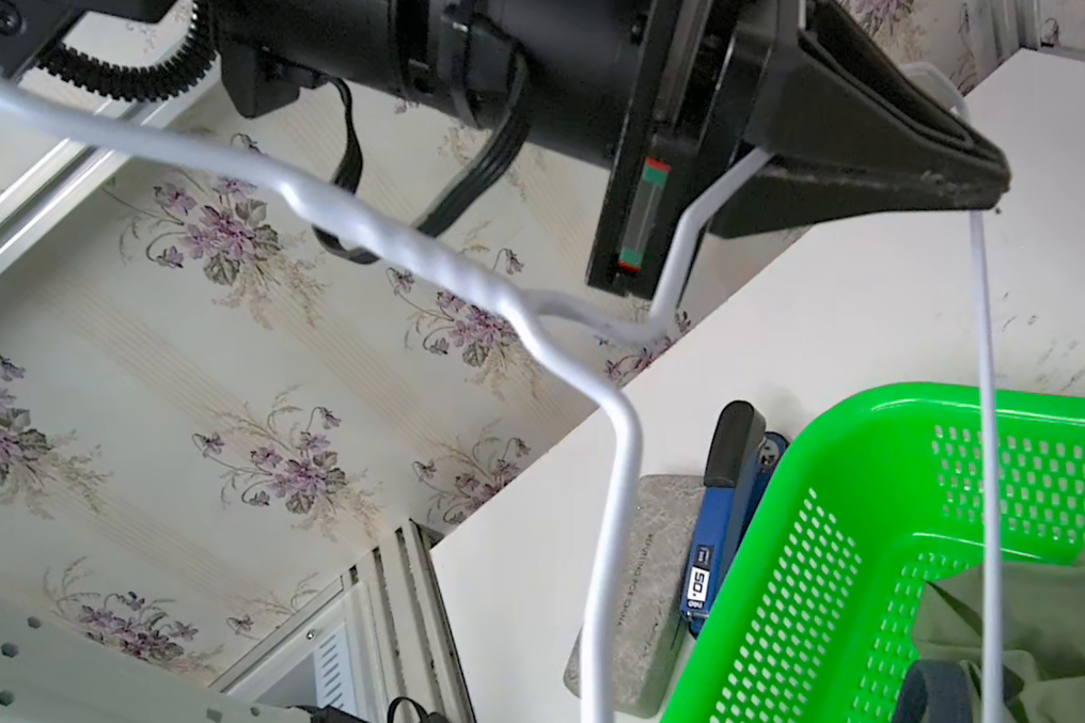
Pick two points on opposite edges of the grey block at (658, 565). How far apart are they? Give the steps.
True size ≈ 16.0 cm
Opposite edges: (641, 717), (669, 475)
Size in the image = √((669 - 641)² + (717 - 475)²) = 244 px
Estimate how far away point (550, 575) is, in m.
0.587
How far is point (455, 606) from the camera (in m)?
0.623
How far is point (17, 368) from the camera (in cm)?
53.1
